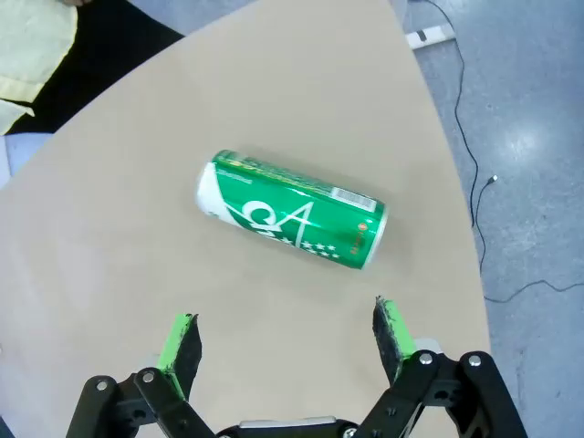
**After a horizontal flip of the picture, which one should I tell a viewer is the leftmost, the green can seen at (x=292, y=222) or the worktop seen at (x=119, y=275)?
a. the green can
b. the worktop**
a.

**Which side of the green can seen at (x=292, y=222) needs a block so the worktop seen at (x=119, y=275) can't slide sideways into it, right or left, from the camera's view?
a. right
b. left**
b.

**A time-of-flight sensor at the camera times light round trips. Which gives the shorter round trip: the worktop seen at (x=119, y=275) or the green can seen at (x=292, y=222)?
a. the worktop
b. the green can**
b.

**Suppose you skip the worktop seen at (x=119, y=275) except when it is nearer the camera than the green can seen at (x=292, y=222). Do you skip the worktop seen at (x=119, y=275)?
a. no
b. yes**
b.

